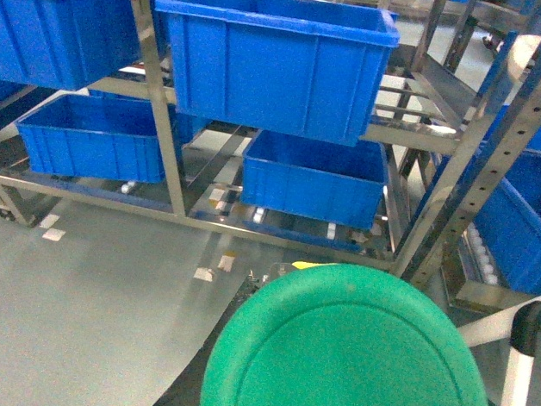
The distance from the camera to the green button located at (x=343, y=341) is 8.3 cm.
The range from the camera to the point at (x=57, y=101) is 122.4 cm.
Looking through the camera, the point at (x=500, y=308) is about 86.3 cm away.
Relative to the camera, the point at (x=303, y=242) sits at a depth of 101.3 cm.
